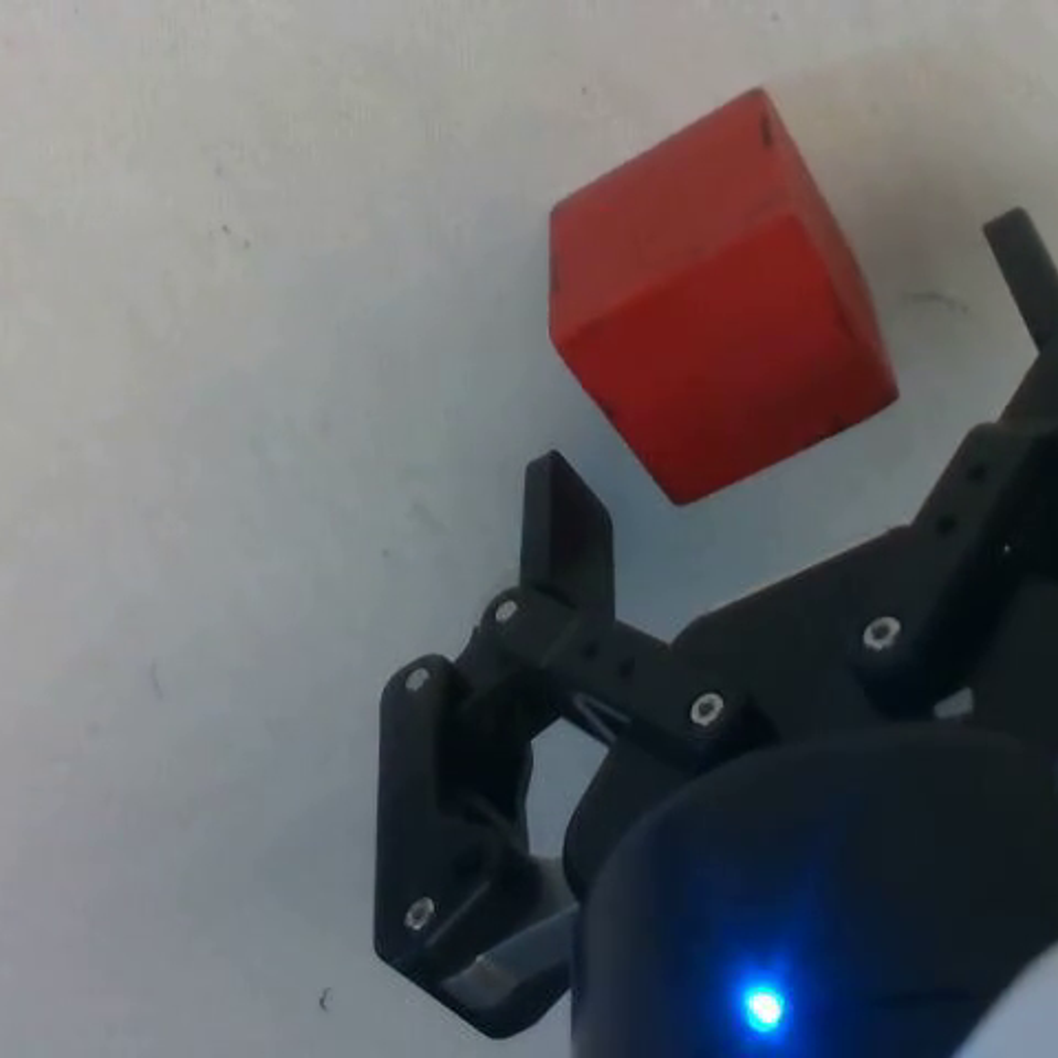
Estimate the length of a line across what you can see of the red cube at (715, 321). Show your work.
True size: about 6.6 cm
Edges: (630, 161), (787, 454)
Apparent size = sqrt((787 - 630)^2 + (454 - 161)^2) = 332 px
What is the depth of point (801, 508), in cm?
33.4
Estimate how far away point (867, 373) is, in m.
0.24
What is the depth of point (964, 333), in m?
0.30
